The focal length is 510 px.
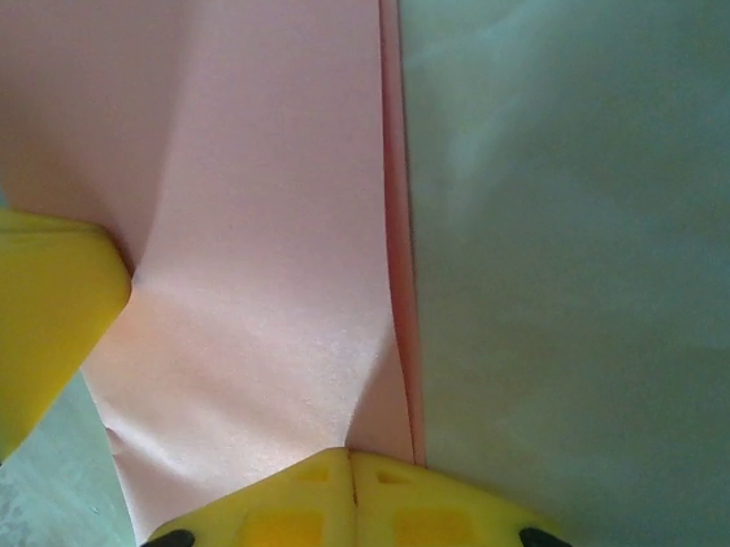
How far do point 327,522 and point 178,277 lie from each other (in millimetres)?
53

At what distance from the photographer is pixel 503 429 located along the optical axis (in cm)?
7.0

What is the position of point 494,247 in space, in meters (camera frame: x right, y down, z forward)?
(0.015, -0.003, 0.060)

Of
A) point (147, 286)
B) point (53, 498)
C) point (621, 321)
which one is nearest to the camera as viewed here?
point (621, 321)

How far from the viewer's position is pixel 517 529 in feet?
0.207

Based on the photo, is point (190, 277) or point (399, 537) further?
point (190, 277)

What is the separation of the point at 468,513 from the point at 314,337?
0.034 m

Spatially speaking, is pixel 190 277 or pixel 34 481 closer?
pixel 190 277

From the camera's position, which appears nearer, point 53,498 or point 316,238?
point 316,238

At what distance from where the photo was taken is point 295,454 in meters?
0.098

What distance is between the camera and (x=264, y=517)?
0.069m

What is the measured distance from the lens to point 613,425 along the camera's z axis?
0.201ft

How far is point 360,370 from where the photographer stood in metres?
0.080

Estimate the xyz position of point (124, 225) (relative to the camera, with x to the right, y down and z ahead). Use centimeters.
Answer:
(-4.7, -0.9, 9.8)

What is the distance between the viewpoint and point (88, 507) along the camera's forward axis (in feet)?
0.585

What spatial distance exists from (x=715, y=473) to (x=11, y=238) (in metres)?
0.109

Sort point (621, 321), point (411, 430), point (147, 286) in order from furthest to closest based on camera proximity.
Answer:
point (147, 286), point (411, 430), point (621, 321)

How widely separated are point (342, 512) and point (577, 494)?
0.031 metres

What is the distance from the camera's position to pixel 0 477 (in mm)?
231

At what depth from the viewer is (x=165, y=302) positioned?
10.1 cm

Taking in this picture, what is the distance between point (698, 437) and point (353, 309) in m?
0.045

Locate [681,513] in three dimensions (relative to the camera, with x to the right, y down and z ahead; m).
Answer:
(0.038, 0.029, 0.061)

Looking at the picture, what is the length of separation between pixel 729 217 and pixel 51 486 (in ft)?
0.755
